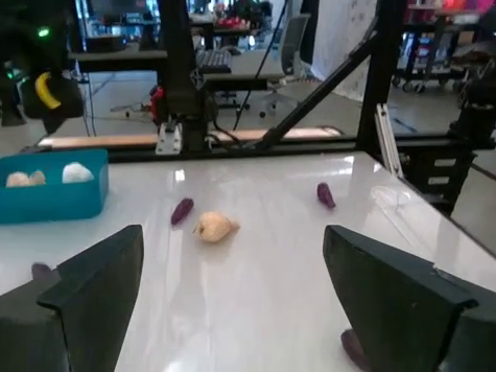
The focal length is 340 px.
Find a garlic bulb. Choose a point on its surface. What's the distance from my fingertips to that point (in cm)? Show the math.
Where the fingertips would meet: at (236, 246), depth ~ 11.0 cm
Garlic bulb: at (215, 226), depth ~ 44.5 cm
Forward = object depth - fingertip depth = 44.5 - 11.0 = 33.5 cm
Right of the fingertips ~ 0.3 cm
Down from the fingertips ~ 3.2 cm
Total distance = sqrt(forward**2 + right**2 + down**2) = sqrt(33.5**2 + 0.3**2 + 3.2**2) = 33.7 cm
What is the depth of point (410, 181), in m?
0.745
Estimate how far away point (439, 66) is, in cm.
428.5
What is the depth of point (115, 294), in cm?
8.1
